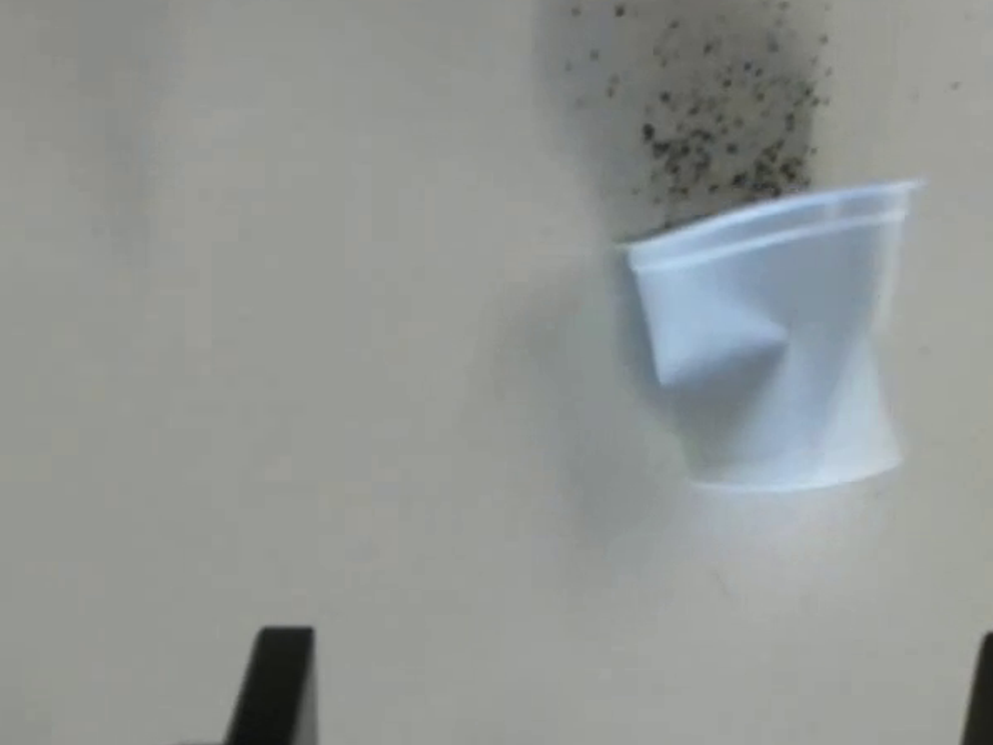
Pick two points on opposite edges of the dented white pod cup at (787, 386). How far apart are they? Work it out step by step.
Actual span ~ 5.2 cm
Edge pixels: (764, 202), (801, 488)
Span in pixels = sqrt((801 - 764)**2 + (488 - 202)**2) = 288 px
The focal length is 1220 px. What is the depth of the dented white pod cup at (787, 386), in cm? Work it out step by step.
Depth = focal length * actual span / span in pixels = 1220 * 5.2 / 288 = 22.0 cm
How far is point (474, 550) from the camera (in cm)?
23.6
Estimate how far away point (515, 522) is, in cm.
23.6
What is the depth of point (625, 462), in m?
0.234
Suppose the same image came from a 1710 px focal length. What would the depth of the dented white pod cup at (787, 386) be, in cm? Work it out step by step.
Depth = focal length * actual span / span in pixels = 1710 * 5.2 / 288 = 30.9 cm
